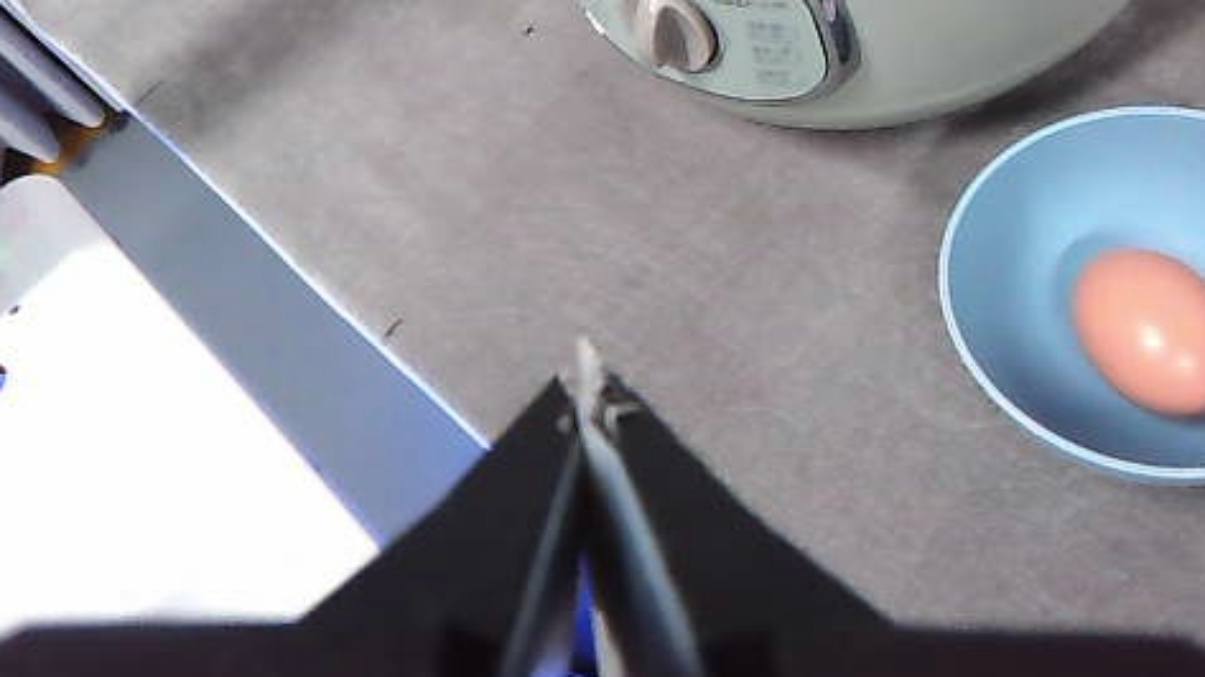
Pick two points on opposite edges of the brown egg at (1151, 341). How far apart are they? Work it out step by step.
Real size ≈ 4.4 cm
Opposite edges: (1114, 386), (1204, 279)
Apparent size = √((1204 - 1114)² + (386 - 279)²) = 140 px
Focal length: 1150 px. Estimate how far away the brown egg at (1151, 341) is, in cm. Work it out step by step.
Distance = focal length · real size / apparent size = 1150 · 4.4 / 140 = 36.1 cm
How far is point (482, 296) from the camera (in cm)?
47.1
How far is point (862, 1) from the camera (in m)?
0.368
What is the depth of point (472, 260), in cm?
48.2
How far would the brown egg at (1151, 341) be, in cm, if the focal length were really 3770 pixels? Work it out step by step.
Distance = focal length · real size / apparent size = 3770 · 4.4 / 140 = 118.5 cm
